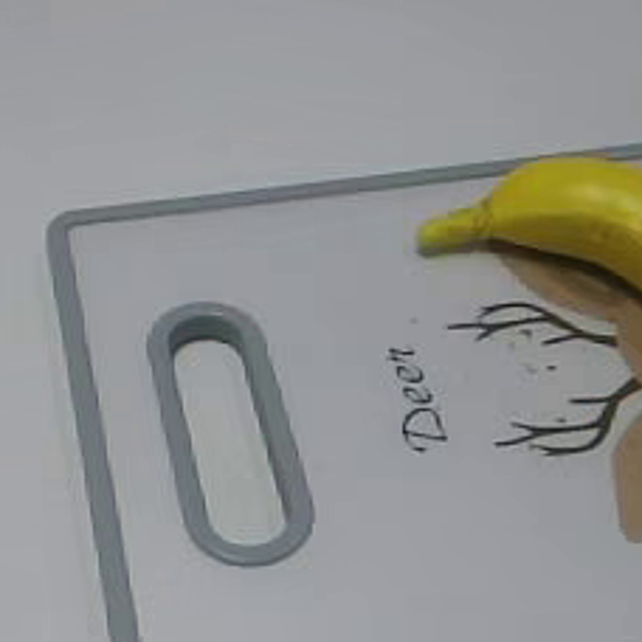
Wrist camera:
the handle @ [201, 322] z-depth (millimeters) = 485
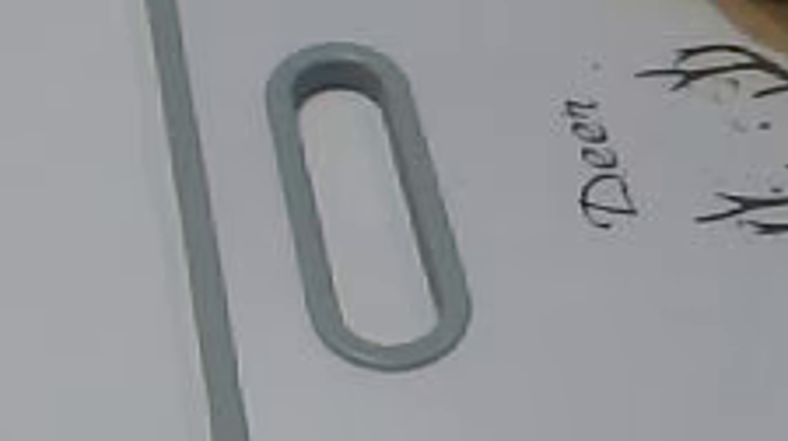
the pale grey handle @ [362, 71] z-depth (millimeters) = 487
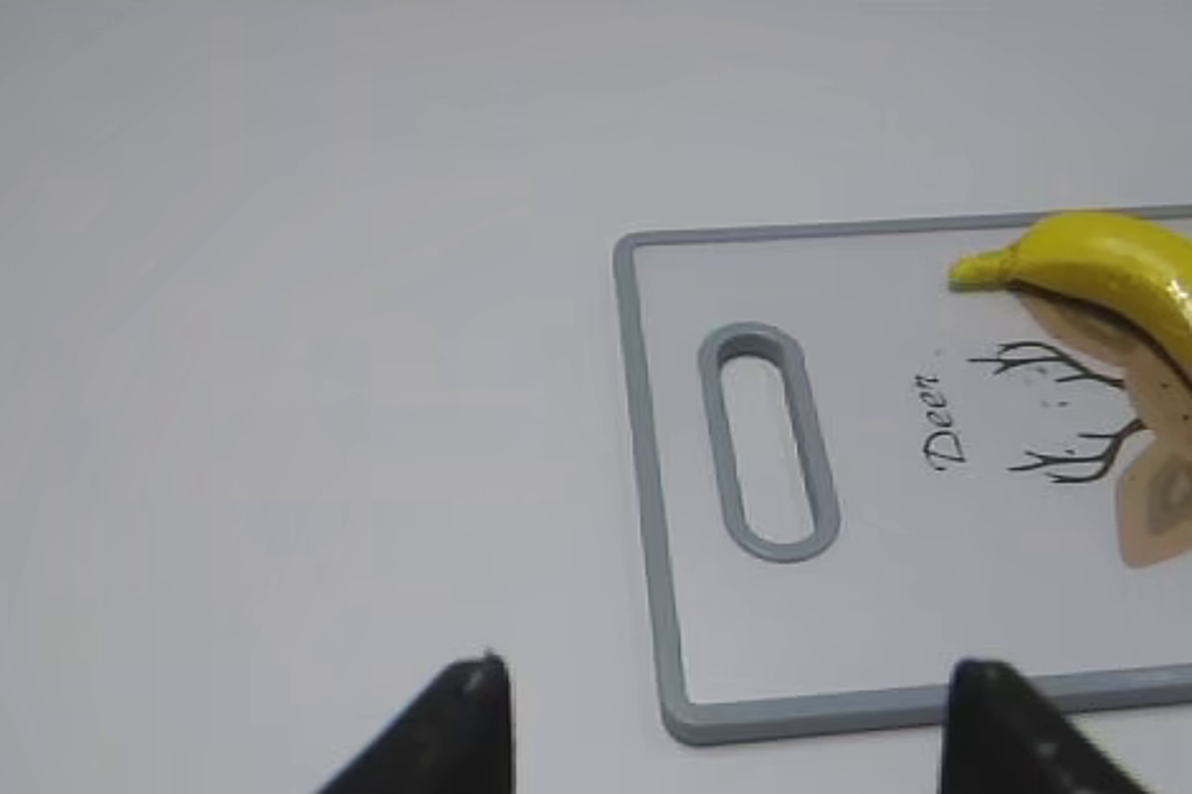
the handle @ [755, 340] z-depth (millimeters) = 485
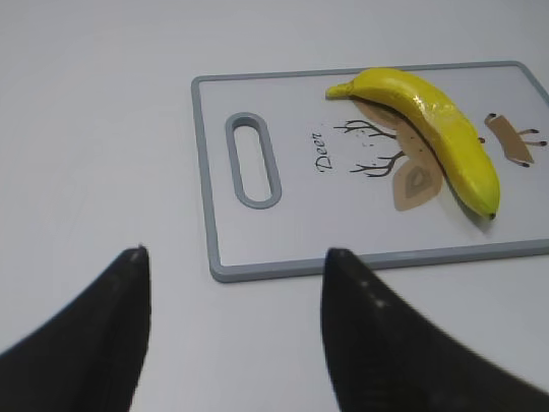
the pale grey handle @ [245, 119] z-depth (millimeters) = 485
